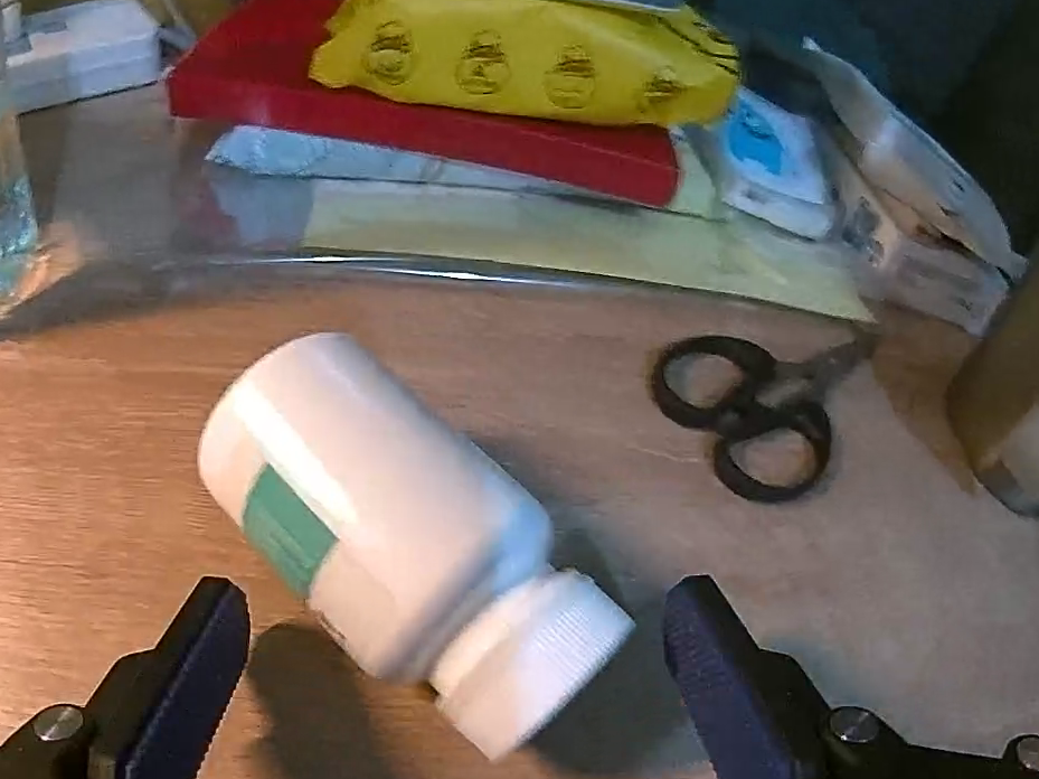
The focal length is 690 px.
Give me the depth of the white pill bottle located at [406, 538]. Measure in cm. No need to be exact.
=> That's 10 centimeters.
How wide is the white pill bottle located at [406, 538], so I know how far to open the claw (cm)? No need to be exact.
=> I'd estimate 4 centimeters.
